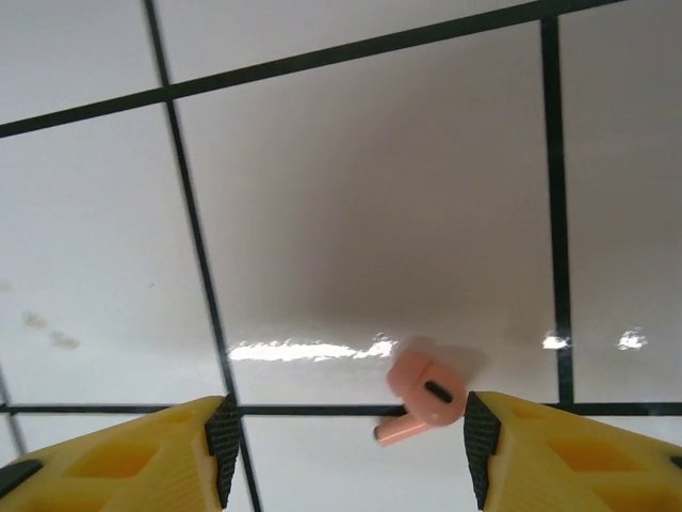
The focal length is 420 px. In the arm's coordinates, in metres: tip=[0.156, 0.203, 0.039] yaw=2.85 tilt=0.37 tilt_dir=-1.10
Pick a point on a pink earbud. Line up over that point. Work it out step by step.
Pink earbud: at (432, 392)
Going straight down, the gripper lands at: (375, 358)
Gap right in the picture ≈ 0.016 m
Gap up in the picture ≈ -0.005 m
Picture right, in the arm's axes = (cos(yaw), sin(yaw)) = (cos(2.85), sin(2.85)) = (-0.958, 0.287)
Picture up, in the arm's axes = (-sin(yaw), cos(yaw)) = (-0.287, -0.958)
Move = gap right · picture right + gap up · picture up = 0.016 · (-0.958, 0.287) + (-0.005) · (-0.287, -0.958) = (-0.014, 0.009) m
New position = tip + move = (0.156, 0.203) + (-0.014, 0.009) = (0.142, 0.212) m
Distance to move = √((-0.014)² + 0.009²) = 0.017 m
Lined up before the move (within 0.02 m)? 0.017 < 0.02, so yes
